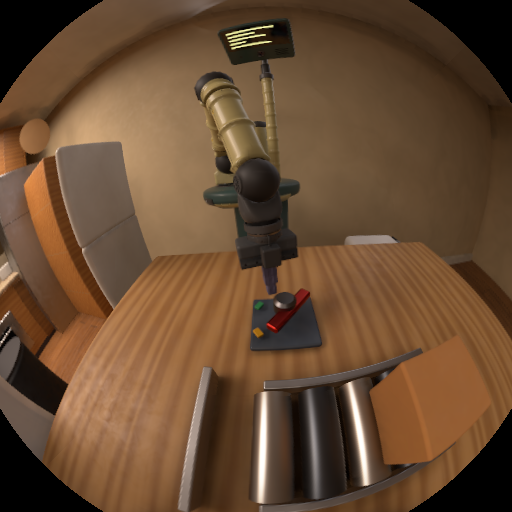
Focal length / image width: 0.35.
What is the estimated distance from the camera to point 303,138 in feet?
3.584

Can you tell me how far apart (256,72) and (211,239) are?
145.7 cm

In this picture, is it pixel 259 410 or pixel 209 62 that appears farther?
pixel 209 62

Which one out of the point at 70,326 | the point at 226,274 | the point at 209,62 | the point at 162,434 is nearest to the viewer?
the point at 162,434

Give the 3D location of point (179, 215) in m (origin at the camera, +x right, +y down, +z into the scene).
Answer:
(-0.665, -0.352, 1.437)

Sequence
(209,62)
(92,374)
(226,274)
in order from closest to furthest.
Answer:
(92,374) → (226,274) → (209,62)

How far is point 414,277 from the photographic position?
44.9cm

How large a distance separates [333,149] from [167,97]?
4.544ft

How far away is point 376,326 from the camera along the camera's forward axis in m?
0.336

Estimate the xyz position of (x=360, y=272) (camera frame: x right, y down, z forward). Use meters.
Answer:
(0.343, 0.054, 0.520)

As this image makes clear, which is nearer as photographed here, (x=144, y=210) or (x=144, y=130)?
(x=144, y=130)

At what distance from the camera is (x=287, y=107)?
97.3 cm

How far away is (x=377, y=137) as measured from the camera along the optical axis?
1.003 meters

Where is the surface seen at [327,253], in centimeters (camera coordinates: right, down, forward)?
(27.0, -0.9, 64.1)

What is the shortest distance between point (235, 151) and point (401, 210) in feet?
5.899

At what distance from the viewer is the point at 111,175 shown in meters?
0.631

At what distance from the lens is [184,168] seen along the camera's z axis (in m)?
1.231

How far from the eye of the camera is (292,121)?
103.0cm

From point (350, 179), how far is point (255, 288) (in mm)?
1262

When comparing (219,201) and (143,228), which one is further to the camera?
(143,228)

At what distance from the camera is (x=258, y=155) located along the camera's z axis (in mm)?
260

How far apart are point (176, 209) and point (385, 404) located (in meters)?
1.646

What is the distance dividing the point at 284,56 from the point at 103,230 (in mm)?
1074
